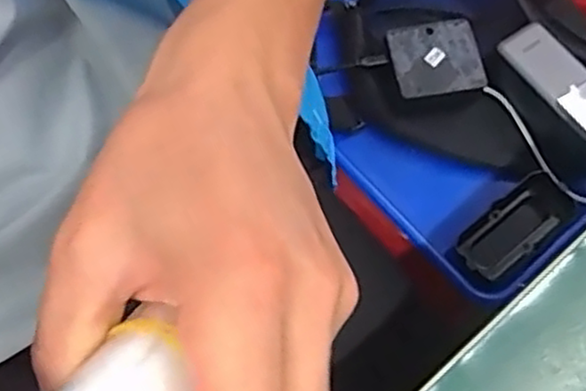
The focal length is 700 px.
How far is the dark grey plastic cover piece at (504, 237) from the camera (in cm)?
60.3
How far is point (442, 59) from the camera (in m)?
0.621
